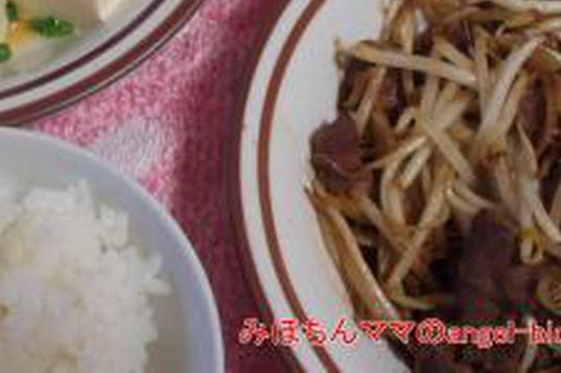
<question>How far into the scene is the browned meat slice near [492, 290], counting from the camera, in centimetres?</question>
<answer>38.8 centimetres.</answer>
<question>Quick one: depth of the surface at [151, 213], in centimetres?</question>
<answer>39.9 centimetres.</answer>
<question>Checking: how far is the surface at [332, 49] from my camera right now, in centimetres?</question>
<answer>43.5 centimetres.</answer>
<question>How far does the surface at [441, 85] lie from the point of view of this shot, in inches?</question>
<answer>17.0 inches.</answer>
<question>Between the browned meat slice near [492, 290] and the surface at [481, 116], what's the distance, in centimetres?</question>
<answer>5.9 centimetres.</answer>
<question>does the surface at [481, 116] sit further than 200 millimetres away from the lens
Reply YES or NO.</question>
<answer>YES.</answer>
